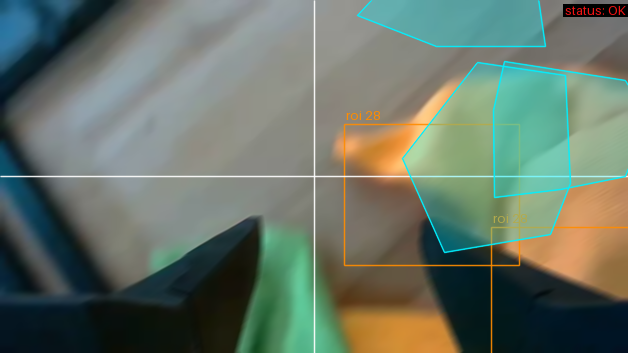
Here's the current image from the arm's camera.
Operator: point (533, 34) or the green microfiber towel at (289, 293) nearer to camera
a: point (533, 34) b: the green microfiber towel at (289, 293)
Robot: b
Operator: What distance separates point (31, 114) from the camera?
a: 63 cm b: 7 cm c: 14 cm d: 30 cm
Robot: d
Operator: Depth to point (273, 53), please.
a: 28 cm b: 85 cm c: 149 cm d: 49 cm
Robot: a
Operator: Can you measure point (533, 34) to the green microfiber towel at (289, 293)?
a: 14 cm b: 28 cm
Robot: b
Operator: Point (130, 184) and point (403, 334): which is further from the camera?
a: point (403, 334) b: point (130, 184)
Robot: b
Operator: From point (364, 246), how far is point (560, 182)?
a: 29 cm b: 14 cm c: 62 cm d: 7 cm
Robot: b
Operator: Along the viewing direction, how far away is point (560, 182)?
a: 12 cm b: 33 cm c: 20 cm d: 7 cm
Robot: c
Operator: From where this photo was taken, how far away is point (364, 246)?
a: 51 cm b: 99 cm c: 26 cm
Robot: c
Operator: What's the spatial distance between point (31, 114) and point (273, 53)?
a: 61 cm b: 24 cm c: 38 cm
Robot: b
